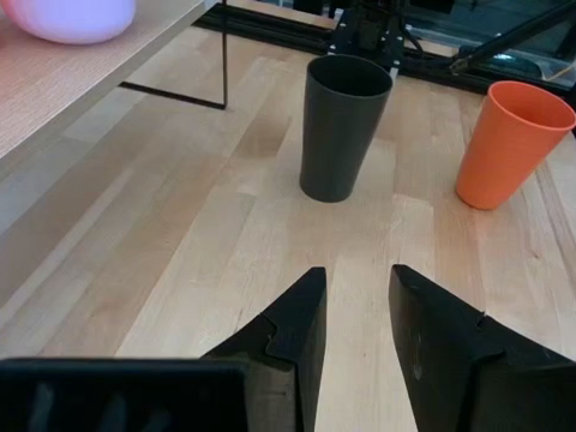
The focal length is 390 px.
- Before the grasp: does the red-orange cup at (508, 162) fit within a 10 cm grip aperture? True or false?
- True.
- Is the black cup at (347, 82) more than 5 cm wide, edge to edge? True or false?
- True.
